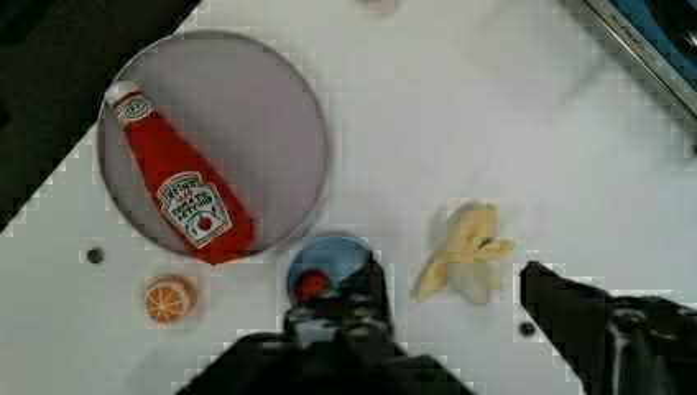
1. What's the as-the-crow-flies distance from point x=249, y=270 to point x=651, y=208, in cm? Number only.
44.9
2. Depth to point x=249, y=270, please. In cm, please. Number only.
55.3
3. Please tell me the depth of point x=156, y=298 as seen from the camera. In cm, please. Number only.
52.4
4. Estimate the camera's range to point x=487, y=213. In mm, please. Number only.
554
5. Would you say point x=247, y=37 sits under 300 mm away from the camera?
Nope
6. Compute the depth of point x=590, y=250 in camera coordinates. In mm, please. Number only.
561
